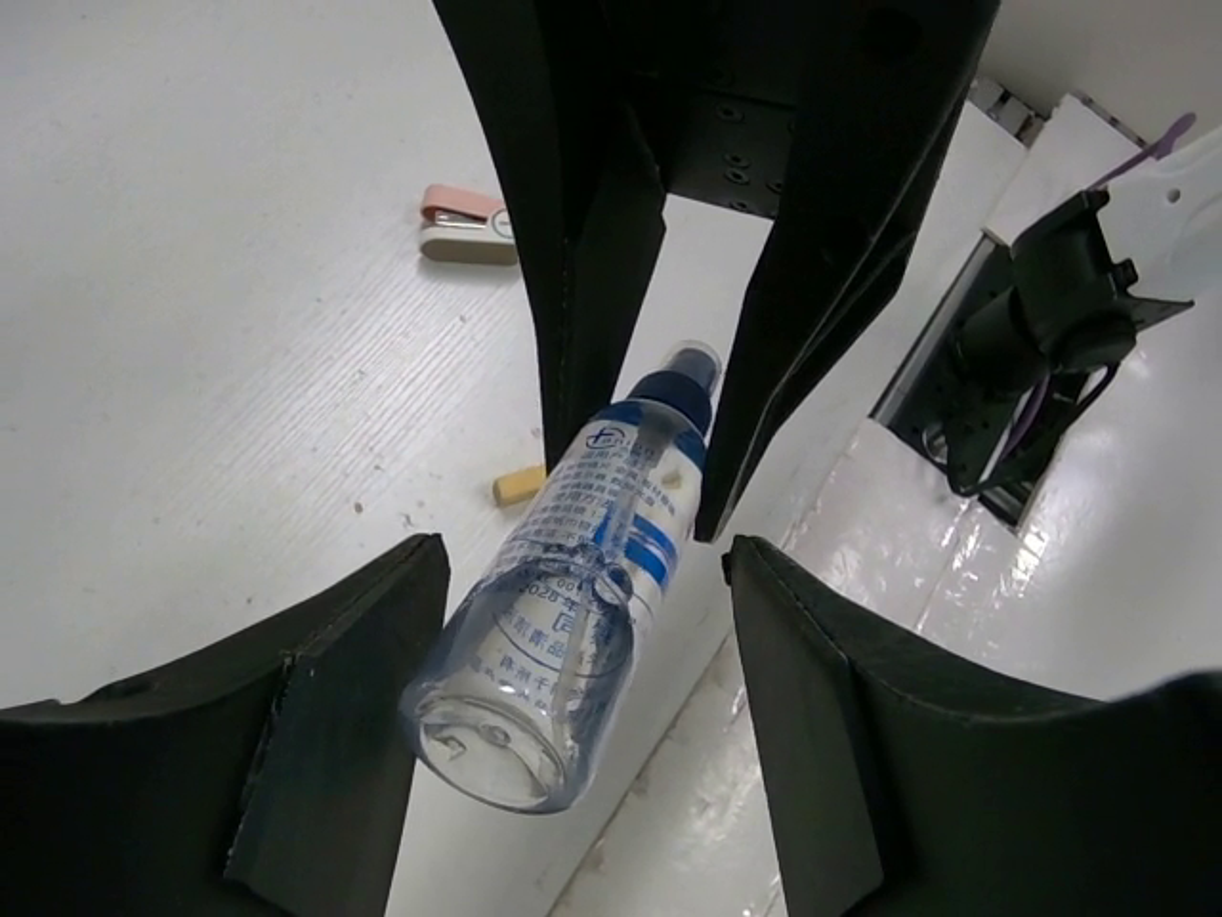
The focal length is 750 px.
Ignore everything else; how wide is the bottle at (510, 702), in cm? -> 2.8 centimeters
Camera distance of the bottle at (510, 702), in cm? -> 10.3 centimeters
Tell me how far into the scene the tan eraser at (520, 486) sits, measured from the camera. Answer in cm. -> 40.8 centimeters
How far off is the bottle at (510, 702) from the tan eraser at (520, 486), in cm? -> 30.8 centimeters
